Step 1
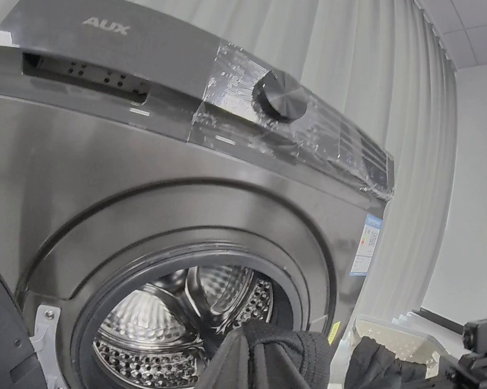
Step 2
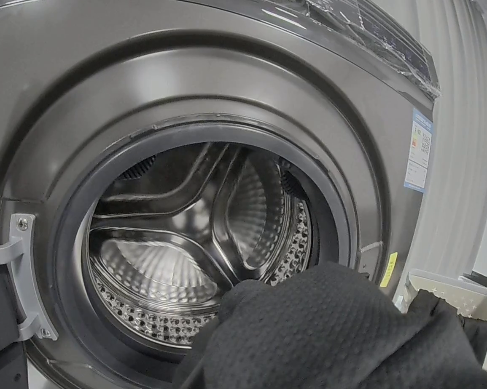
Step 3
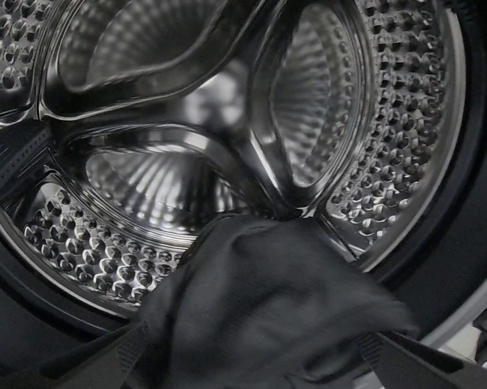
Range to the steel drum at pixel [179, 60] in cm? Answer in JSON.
{"estimate_cm": 24.2}
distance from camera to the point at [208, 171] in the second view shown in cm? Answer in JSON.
{"estimate_cm": 46.7}
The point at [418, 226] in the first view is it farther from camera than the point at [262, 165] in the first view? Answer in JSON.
{"estimate": true}
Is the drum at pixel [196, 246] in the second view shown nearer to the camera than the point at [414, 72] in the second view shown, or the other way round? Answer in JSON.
{"estimate": "point at [414, 72] in the second view shown"}
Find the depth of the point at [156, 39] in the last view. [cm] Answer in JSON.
{"estimate_cm": 23.6}
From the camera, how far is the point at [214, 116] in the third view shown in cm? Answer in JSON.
{"estimate_cm": 27.5}
